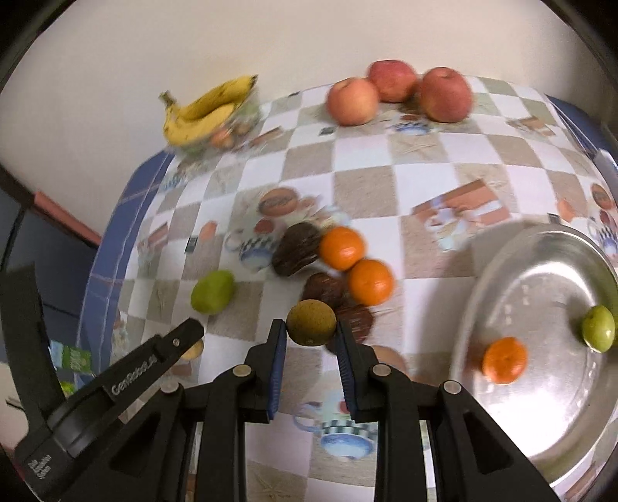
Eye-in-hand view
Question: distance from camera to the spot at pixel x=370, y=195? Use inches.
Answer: 8.8 in.

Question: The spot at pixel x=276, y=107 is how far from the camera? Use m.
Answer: 0.369 m.

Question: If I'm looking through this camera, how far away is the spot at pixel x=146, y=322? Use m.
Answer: 0.276 m.

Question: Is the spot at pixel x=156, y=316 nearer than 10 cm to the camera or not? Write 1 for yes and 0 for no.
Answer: 0

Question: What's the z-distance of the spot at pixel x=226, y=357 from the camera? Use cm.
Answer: 21.4 cm.

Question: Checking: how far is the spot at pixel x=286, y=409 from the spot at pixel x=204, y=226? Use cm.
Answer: 24.6 cm.

